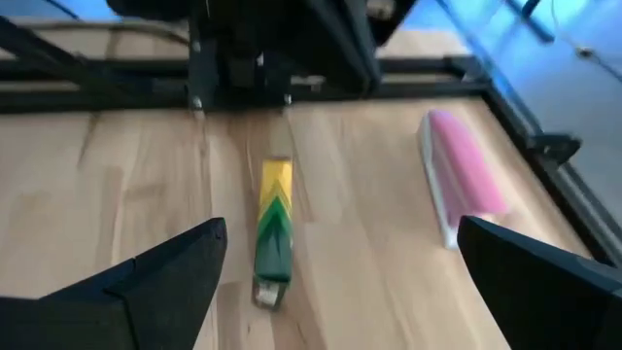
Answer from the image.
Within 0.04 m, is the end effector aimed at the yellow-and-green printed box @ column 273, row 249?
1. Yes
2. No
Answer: 2. No
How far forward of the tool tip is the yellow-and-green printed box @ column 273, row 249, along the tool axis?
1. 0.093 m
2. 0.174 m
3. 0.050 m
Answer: 1. 0.093 m
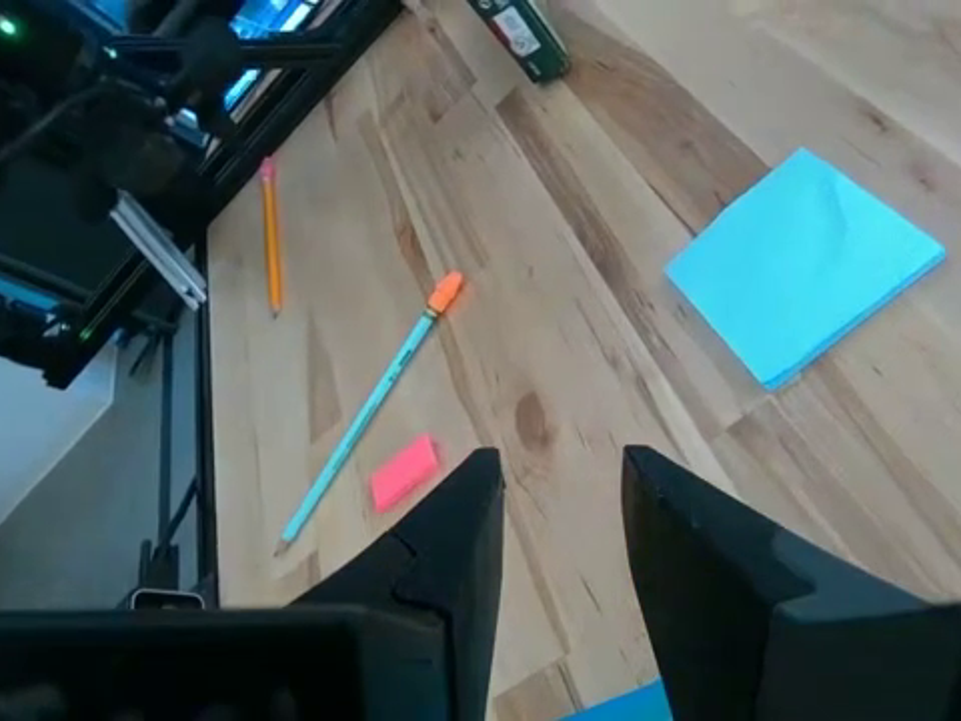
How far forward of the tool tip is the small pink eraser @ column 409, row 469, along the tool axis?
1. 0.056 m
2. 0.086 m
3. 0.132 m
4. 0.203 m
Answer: 4. 0.203 m
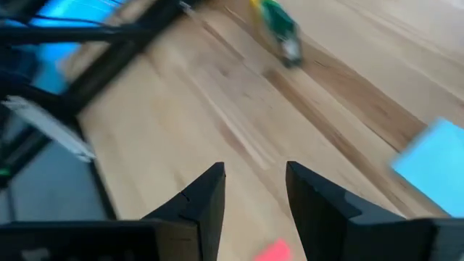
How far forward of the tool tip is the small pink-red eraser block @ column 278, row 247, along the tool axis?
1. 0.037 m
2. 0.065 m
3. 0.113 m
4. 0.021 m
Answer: 3. 0.113 m
